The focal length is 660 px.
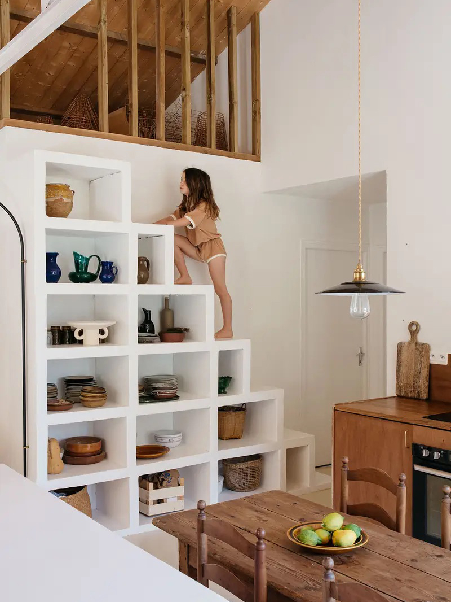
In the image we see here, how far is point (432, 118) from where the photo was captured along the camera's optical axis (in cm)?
423

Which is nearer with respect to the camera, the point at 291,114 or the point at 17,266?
the point at 17,266

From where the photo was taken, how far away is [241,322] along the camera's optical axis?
5520mm

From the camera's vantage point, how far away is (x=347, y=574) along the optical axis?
2.04m

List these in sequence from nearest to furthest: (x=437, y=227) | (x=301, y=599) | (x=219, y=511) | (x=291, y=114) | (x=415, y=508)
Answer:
1. (x=301, y=599)
2. (x=219, y=511)
3. (x=415, y=508)
4. (x=437, y=227)
5. (x=291, y=114)

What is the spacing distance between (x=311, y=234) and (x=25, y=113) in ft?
9.41

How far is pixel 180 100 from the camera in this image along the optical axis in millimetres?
6016

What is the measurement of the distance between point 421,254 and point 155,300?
1.95 meters

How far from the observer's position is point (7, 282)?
14.2 feet

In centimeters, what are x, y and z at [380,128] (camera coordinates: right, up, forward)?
(107, 119, 457)

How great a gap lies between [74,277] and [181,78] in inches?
95.2

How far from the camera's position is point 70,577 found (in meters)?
1.58

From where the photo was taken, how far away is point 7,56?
238cm

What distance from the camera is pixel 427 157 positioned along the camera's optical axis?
168 inches

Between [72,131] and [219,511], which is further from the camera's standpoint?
[72,131]

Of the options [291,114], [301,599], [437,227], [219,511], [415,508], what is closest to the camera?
[301,599]

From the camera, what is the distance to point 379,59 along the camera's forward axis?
15.0 ft

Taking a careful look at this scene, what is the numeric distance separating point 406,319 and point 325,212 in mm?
1939

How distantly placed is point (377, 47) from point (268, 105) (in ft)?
3.86

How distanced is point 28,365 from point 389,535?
97.6 inches

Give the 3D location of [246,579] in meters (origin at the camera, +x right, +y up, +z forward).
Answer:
(0.07, -0.92, 2.21)

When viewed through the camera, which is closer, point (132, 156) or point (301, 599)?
point (301, 599)

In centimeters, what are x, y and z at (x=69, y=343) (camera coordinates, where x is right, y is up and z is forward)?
(-102, -27, 435)
